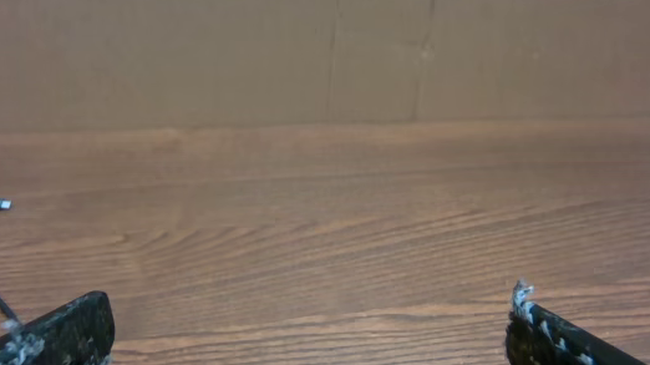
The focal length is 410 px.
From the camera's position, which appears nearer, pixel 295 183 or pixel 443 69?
pixel 295 183

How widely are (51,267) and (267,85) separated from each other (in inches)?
14.42

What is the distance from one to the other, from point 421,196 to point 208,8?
1.201ft

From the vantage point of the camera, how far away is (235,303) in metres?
0.316

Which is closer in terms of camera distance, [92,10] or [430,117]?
[92,10]

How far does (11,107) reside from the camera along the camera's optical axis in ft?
1.760

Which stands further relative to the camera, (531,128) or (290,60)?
(531,128)

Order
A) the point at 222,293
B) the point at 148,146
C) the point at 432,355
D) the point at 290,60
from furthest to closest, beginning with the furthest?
the point at 290,60
the point at 148,146
the point at 222,293
the point at 432,355

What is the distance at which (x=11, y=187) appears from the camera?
1.422 feet

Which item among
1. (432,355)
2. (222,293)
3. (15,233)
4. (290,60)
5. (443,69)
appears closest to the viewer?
(432,355)

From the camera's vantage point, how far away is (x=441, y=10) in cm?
59.1

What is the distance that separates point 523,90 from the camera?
0.687m

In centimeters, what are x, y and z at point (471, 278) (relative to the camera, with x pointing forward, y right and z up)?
(35.6, 12.7, -8.3)

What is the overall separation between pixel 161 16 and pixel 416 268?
0.445 metres

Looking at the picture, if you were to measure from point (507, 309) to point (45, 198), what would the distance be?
459mm

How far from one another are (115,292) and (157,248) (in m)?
0.056

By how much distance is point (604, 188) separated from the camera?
50.6 cm

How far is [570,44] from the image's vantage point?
662 mm

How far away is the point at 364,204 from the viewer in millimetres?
444

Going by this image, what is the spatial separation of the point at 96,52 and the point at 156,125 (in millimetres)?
122

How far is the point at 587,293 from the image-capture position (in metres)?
0.349

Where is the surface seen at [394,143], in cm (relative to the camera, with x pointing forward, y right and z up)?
(58.2, 9.9, 5.5)

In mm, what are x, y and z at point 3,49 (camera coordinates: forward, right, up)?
(500, -412, 170)
